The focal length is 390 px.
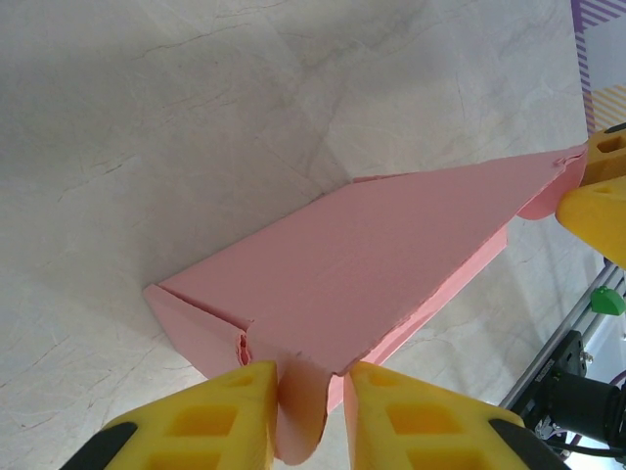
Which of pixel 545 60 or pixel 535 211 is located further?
pixel 545 60

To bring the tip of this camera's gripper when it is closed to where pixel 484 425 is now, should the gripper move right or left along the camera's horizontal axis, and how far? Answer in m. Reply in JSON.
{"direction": "right", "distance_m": 0.028}

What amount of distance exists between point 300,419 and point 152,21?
196mm

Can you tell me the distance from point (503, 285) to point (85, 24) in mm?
408

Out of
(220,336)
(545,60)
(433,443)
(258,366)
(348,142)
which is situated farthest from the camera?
(545,60)

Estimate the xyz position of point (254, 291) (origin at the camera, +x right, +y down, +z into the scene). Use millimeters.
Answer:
(-18, 19, 134)

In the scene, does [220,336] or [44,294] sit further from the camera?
[44,294]

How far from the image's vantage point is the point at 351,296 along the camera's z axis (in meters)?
0.106

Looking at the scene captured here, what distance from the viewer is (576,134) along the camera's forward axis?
508 millimetres

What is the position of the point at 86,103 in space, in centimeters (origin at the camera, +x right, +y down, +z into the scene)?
(-10.1, -6.1, 17.3)

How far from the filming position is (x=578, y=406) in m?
0.410

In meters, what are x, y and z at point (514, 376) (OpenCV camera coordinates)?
(0.227, 0.154, 0.418)

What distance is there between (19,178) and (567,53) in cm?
60.1

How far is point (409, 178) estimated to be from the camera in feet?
0.705

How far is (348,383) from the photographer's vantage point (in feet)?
0.264

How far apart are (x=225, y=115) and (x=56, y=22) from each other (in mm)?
84

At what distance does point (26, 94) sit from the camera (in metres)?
0.160

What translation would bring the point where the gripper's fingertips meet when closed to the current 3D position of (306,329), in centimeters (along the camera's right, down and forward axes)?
(-0.1, -1.2, 0.5)

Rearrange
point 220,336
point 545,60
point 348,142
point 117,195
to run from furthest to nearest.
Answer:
point 545,60, point 348,142, point 117,195, point 220,336

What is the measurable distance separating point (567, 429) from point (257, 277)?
462mm

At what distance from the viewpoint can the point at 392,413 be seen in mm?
68

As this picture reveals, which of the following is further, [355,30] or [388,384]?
[355,30]

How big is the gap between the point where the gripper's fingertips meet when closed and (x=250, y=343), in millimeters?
22

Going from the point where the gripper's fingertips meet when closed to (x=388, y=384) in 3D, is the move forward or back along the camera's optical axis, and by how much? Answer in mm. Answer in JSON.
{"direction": "back", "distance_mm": 17}

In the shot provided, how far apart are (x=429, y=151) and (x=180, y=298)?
24.3 cm

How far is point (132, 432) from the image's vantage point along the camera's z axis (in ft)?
0.199

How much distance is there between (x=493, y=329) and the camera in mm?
390
